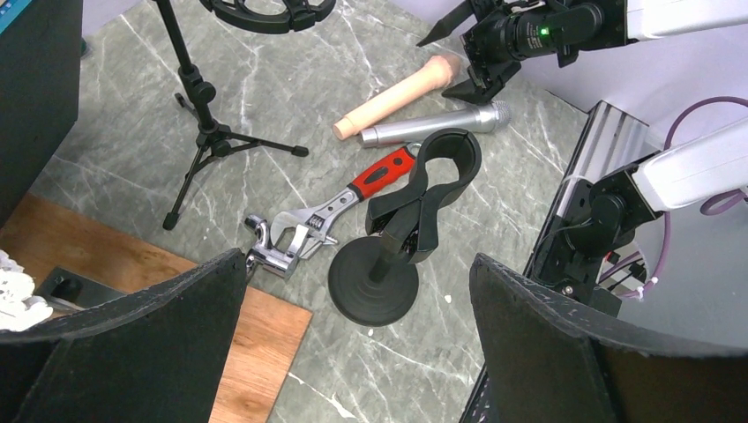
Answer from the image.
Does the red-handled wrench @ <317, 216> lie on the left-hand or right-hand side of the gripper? The red-handled wrench @ <317, 216>? left.
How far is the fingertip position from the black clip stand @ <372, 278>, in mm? It's 303 mm.
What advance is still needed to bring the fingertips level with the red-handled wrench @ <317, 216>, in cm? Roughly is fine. Roughly 22 cm ahead of the tips.
